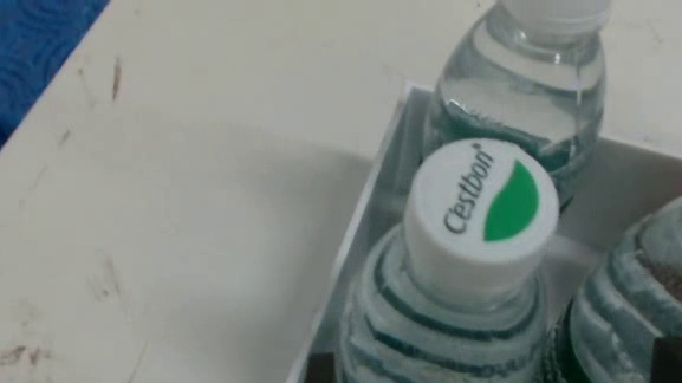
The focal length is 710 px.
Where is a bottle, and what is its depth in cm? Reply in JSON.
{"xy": [478, 226], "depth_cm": 14.5}
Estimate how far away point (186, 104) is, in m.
0.398
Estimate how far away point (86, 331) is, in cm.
32.9
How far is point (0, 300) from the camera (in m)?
0.334
